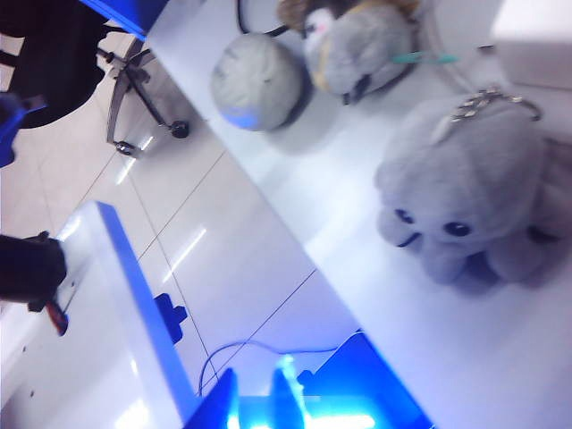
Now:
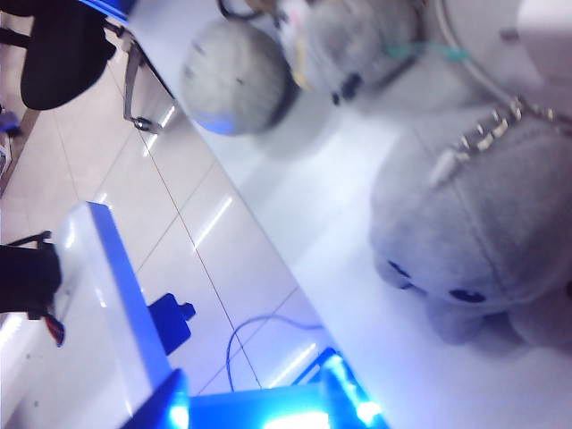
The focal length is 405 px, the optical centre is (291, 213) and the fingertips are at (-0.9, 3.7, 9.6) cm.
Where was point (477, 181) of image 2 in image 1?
[466, 138]
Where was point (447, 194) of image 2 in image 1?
[444, 148]
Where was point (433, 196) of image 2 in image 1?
[434, 150]
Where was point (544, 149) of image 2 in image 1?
[512, 118]
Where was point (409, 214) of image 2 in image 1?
[416, 166]
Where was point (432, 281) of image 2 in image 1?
[431, 218]
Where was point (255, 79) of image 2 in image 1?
[279, 81]
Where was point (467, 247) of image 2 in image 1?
[459, 184]
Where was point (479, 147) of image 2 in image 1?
[467, 115]
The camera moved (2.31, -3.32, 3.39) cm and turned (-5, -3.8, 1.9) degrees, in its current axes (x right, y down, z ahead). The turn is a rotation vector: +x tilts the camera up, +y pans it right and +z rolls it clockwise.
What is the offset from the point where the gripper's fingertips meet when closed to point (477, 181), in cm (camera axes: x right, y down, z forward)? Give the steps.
Match in image 1: (466, 138)
Lens distortion: small
Without the rotation = (466, 138) rotated by (5, 3.8, -1.9) degrees = (500, 91)
Shift in y = 91 - 181 = -90 px
Pixels from centre = 91 - 213 = -122 px
Depth = (focal length * move down - pixels from centre * move ahead) / shift = (405 * (-3.32) - (-122) * 3.39) / (-90) = (-1344.6 - (-413.58)) / (-90) = -931.02 / (-90) = 10.3 cm
Right of the camera = (x - centre x) * depth / focal length = (477 - 291) * 10.3 / 405 = 4.7 cm
Down from the camera = (y - centre y) * depth / focal length = (181 - 213) * 10.3 / 405 = -0.8 cm
Offset = (right, down, depth) - fingertips = (4.7, -0.8, 10.3) - (-0.9, 3.7, 9.6) = (5.6, -4.5, 0.7) cm
Between the fingers? no
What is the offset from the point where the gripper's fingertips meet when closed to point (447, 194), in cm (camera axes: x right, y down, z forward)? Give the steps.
Match in image 1: (444, 148)
Lens distortion: small
Without the rotation = (444, 148) rotated by (5, 3.8, -1.9) degrees = (476, 103)
Shift in y = 103 - 194 = -91 px
Pixels from centre = 103 - 213 = -110 px
Depth = (focal length * move down - pixels from centre * move ahead) / shift = (405 * (-3.32) - (-110) * 3.39) / (-91) = (-1344.6 - (-372.9)) / (-91) = -971.7 / (-91) = 10.7 cm
Right of the camera = (x - centre x) * depth / focal length = (447 - 291) * 10.7 / 405 = 4.1 cm
Down from the camera = (y - centre y) * depth / focal length = (194 - 213) * 10.7 / 405 = -0.5 cm
Offset = (right, down, depth) - fingertips = (4.1, -0.5, 10.7) - (-0.9, 3.7, 9.6) = (5.0, -4.2, 1.1) cm
Between the fingers? no
